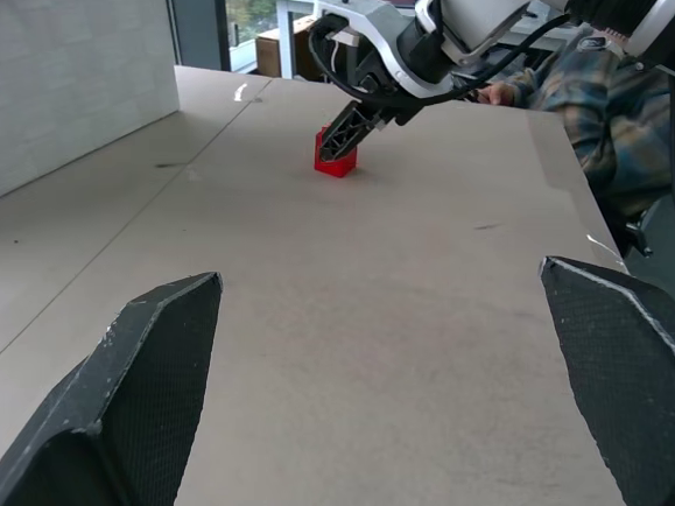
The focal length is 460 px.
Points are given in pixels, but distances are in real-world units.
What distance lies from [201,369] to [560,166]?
480mm

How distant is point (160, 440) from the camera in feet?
0.23

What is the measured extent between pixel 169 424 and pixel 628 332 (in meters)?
0.07

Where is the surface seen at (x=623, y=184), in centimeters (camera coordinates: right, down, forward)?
(48.7, -11.6, 77.2)

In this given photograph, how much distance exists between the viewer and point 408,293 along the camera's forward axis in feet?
1.00

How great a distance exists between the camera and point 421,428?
0.23m

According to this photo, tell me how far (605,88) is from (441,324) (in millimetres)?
730

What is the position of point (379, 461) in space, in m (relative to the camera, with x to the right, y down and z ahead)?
(0.020, 0.099, 0.215)

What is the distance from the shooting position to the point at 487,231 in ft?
1.21

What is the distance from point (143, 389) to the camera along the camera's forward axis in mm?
65

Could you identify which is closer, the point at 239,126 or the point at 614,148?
the point at 239,126

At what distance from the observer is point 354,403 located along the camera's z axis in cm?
23.8

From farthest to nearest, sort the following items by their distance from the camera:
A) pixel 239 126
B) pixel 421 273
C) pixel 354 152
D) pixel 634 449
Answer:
pixel 239 126 → pixel 354 152 → pixel 421 273 → pixel 634 449

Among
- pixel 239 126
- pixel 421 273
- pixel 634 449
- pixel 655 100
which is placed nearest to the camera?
pixel 634 449

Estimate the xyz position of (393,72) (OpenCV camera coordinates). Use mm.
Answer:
(41, -133, 338)

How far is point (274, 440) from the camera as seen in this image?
0.22m

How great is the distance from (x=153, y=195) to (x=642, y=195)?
2.650 ft

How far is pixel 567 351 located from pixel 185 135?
472 millimetres

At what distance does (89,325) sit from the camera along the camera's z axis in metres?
0.28

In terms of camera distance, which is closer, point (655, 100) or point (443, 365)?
point (443, 365)

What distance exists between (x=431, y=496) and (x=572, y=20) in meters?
0.30

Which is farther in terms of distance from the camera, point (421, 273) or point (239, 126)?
point (239, 126)

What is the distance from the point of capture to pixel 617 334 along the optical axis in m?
0.07
